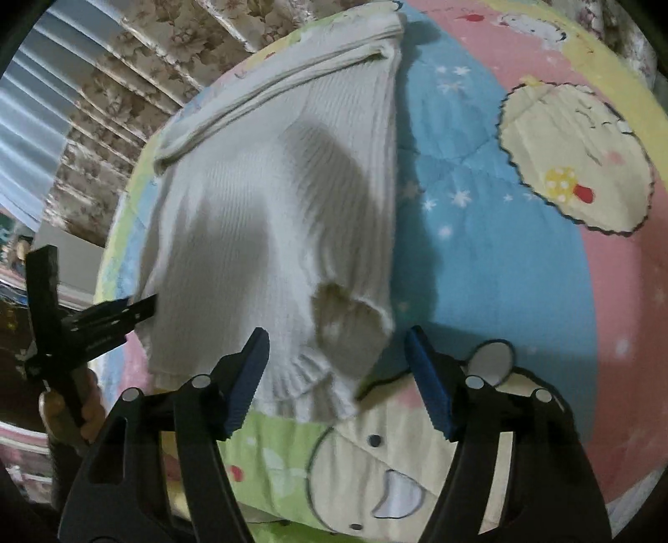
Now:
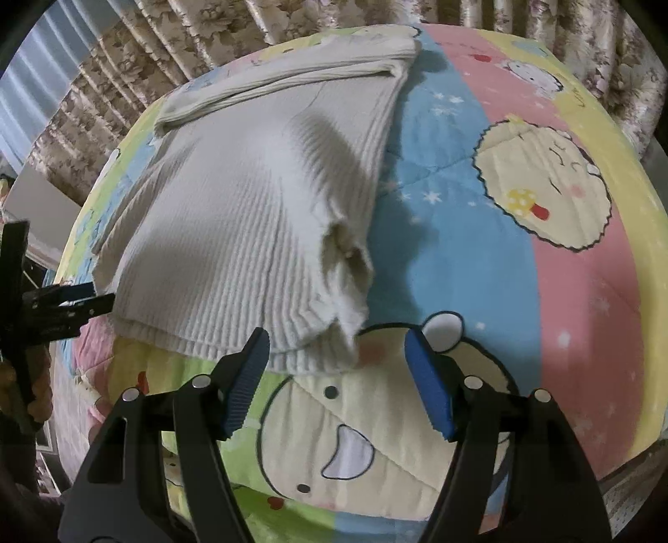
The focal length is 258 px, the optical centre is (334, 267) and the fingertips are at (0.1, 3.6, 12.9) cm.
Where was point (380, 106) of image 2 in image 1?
[380, 95]
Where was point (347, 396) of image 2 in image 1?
[393, 442]
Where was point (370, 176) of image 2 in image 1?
[385, 184]
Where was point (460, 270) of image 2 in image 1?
[504, 286]
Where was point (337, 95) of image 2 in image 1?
[329, 92]
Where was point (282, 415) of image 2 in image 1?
[328, 464]
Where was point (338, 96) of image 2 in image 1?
[331, 93]
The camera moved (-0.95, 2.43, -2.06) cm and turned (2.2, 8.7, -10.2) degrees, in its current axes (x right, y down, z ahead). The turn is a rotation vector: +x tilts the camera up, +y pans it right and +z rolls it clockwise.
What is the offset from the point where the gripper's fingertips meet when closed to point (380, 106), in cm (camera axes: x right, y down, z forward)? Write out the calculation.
In image 1: (380, 95)
Lens distortion: too large to triangulate
Estimated depth ≈ 20.6 cm
Right of the camera ≈ 4.4 cm
Down from the camera ≈ -15.2 cm
From the fingertips = (right, down, depth) - fingertips = (4.4, -15.2, 20.6) - (0.1, 3.6, 12.9) = (4.3, -18.8, 7.7) cm
Between the fingers? no
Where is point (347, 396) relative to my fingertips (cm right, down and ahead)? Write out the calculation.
In image 1: (393, 442)
Lens distortion: too large to triangulate
Estimated depth ≈ 11.9 cm
Right of the camera ≈ 0.7 cm
Down from the camera ≈ 6.5 cm
From the fingertips = (right, down, depth) - fingertips = (0.7, 6.5, 11.9) - (0.1, 3.6, 12.9) = (0.6, 2.9, -1.0) cm
Between the fingers? no
